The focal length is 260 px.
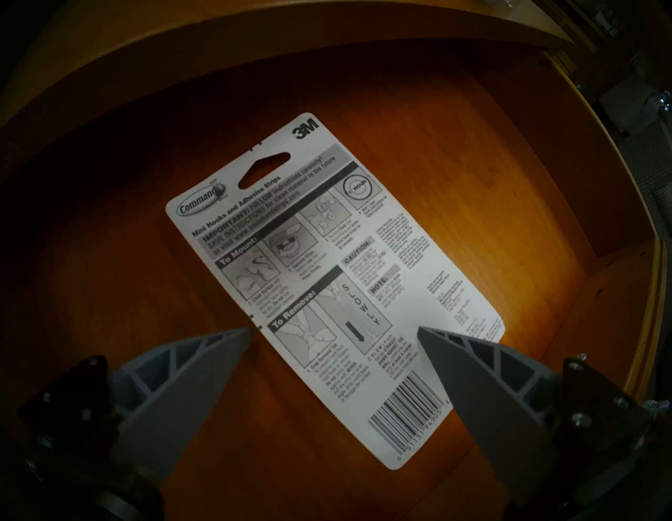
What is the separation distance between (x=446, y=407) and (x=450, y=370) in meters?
0.067

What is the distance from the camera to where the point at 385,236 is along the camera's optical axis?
5.56 inches

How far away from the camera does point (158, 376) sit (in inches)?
2.70

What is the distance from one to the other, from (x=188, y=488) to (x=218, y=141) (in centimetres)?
19.1

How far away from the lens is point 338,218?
143mm

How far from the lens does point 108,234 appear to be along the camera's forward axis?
4.65 inches

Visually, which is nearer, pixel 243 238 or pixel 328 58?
pixel 243 238

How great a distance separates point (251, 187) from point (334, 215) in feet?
0.165

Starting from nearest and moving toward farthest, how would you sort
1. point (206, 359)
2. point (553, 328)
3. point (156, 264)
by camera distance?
point (206, 359) → point (156, 264) → point (553, 328)

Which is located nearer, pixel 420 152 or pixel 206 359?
pixel 206 359

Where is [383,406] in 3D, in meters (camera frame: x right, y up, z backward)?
(0.025, -0.076, -0.129)

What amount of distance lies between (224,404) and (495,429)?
0.113 metres

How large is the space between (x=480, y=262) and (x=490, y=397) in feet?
0.443

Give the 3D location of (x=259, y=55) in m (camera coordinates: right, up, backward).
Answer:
(-0.023, 0.063, -0.068)

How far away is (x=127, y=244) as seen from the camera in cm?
12.0

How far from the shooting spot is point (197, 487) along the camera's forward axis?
99 millimetres

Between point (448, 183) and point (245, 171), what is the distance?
148 mm

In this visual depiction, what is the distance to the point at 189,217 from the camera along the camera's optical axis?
13.0cm

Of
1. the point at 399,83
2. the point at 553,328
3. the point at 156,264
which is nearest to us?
the point at 156,264

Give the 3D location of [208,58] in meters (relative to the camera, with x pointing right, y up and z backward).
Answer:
(-0.035, 0.056, -0.060)

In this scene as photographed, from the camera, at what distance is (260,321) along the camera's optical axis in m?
0.125

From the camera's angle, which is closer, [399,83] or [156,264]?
[156,264]

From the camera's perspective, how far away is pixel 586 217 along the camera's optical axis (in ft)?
0.730
